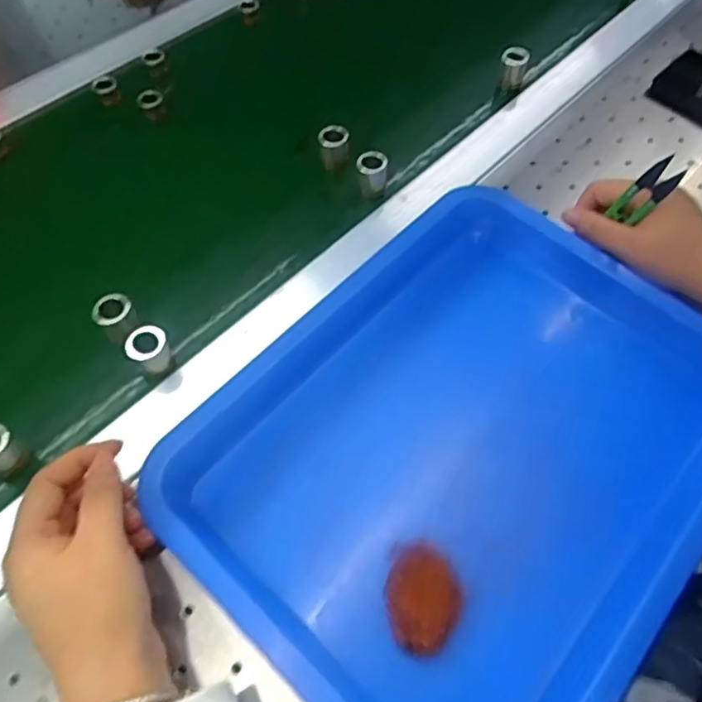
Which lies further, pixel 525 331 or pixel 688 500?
pixel 525 331

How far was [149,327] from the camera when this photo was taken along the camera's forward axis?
399 millimetres

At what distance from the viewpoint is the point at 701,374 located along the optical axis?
0.39 meters

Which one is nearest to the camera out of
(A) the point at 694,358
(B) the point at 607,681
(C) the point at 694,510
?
(B) the point at 607,681

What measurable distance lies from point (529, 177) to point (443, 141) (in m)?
0.08

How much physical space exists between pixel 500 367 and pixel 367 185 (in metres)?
0.18

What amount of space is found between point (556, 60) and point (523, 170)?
0.19m

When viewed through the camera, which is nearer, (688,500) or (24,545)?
(24,545)

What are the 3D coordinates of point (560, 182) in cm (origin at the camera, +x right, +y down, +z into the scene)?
(17.5, -14.1, 49.6)

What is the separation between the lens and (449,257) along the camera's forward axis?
1.424 ft

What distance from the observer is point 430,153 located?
0.51m

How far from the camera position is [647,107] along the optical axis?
1.804ft

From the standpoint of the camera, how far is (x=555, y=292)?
432 millimetres

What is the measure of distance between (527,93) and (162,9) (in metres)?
0.39

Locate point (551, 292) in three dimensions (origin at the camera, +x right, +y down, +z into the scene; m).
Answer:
(0.145, -0.042, 0.433)

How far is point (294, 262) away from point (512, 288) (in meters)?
0.17

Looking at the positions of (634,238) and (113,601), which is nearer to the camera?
(113,601)

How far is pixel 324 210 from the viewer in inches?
19.61

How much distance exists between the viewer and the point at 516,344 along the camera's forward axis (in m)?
0.43

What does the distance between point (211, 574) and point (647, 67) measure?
0.58 m

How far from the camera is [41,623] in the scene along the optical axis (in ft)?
0.92

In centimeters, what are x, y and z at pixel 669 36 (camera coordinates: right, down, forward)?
(32.2, -31.8, 58.9)

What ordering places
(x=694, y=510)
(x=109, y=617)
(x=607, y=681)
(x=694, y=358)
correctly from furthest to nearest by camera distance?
(x=694, y=358) → (x=694, y=510) → (x=607, y=681) → (x=109, y=617)
